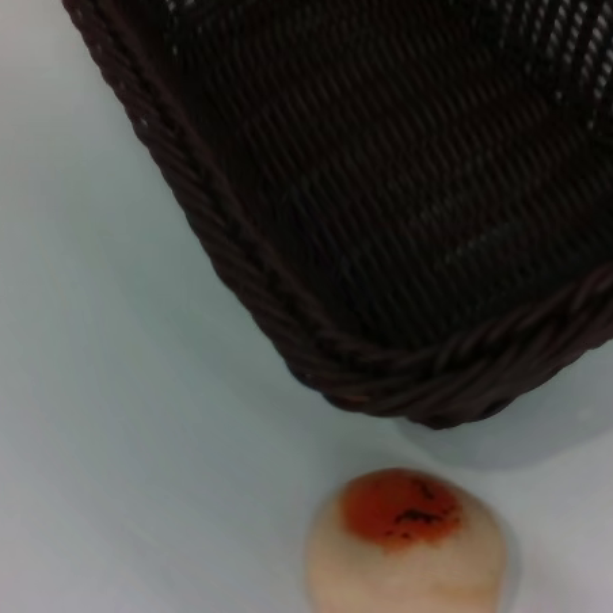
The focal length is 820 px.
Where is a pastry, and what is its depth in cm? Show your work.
Location: (408, 549)
Endpoints: (308, 541), (506, 541)
Apparent size = 506 - 308 = 198 px
True size ≈ 6.0 cm
Distance from the camera = focal length * true size / apparent size = 820 * 6.0 / 198 = 24.8 cm
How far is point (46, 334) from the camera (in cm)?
33.1
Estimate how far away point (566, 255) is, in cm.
31.4
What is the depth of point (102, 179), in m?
0.374
